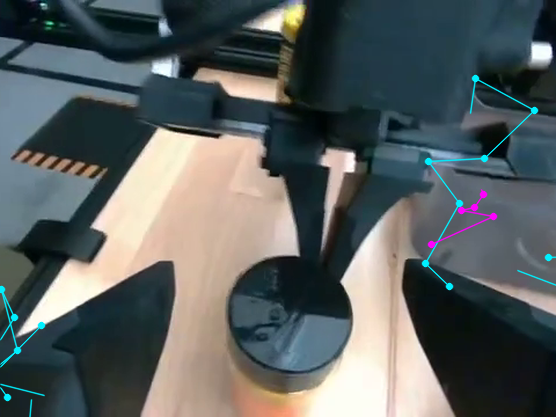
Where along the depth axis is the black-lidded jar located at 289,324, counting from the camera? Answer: 5.0 inches
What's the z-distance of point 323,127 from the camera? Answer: 6.3 inches
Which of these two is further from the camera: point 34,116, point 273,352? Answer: Point 34,116
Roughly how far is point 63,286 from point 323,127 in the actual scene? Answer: 8.1 inches
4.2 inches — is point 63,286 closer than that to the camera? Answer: Nope
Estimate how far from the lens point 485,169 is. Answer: 6.4 inches
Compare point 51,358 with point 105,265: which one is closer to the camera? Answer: Point 51,358
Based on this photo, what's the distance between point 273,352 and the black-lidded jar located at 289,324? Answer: 0.4 inches
